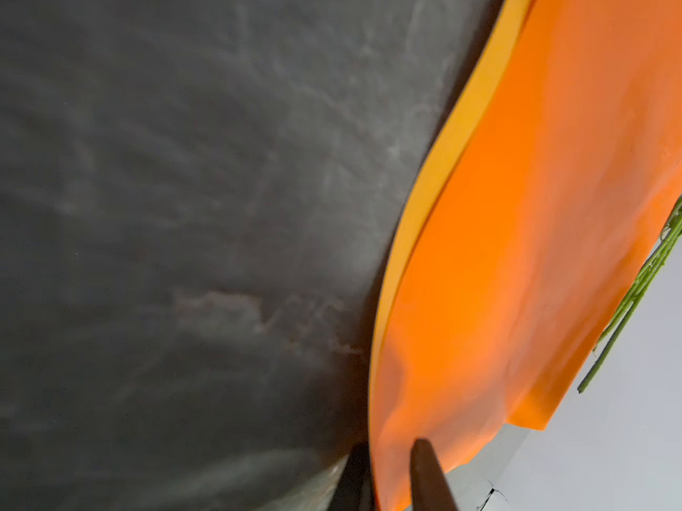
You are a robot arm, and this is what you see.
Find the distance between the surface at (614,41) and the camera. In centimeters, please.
about 7.7 centimeters
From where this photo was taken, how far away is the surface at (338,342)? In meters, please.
about 0.072 meters
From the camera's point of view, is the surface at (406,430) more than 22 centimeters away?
no
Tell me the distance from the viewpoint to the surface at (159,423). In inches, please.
about 2.1 inches
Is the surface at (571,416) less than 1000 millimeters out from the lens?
yes
